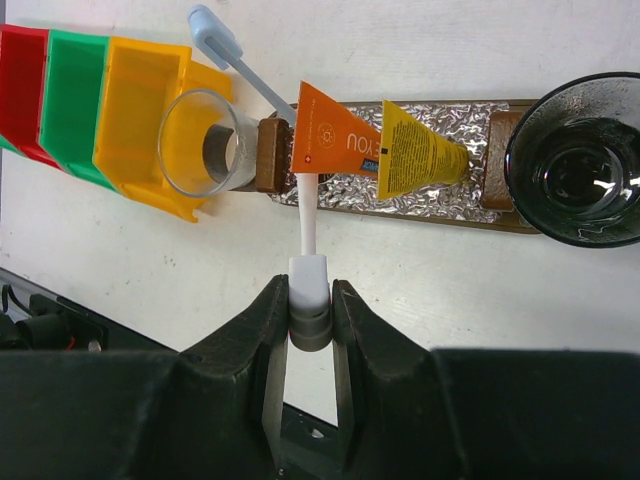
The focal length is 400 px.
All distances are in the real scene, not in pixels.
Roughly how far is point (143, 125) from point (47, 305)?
386 millimetres

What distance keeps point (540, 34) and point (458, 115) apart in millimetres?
130

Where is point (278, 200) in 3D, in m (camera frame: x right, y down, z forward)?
(-0.032, -0.031, 0.319)

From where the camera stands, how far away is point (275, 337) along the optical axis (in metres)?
0.096

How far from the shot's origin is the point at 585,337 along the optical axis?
306mm

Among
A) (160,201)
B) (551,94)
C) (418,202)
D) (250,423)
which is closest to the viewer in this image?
(250,423)

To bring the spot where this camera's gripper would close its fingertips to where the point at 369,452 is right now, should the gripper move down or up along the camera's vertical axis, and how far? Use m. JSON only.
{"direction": "down", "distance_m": 0.018}

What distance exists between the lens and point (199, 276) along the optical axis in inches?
19.44

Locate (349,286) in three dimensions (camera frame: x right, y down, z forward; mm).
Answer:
(11, 16, 132)

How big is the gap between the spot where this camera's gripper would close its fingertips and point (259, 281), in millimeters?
310

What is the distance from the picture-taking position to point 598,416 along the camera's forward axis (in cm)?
3.0

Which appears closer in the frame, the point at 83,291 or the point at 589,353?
the point at 589,353

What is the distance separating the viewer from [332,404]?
418mm

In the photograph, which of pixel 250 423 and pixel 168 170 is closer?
pixel 250 423

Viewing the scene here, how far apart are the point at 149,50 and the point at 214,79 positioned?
68 mm

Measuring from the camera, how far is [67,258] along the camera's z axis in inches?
24.77

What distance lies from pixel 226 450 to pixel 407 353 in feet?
0.123

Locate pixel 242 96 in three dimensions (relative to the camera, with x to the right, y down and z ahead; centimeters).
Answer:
(-8.5, -16.1, 44.5)

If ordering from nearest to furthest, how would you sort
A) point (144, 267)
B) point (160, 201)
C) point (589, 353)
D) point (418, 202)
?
point (589, 353)
point (418, 202)
point (160, 201)
point (144, 267)

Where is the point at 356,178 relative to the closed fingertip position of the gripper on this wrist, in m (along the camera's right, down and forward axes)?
(0.031, -0.063, 0.138)

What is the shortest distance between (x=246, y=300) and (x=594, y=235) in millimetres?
355

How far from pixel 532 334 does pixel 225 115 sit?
0.315m

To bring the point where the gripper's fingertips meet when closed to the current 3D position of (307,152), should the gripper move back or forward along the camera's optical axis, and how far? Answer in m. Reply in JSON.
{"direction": "forward", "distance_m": 0.056}

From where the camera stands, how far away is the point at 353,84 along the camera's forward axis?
1.254 ft

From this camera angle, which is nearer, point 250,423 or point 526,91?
point 250,423

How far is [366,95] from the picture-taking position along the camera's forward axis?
377 millimetres

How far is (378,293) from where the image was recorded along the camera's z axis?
38.4cm
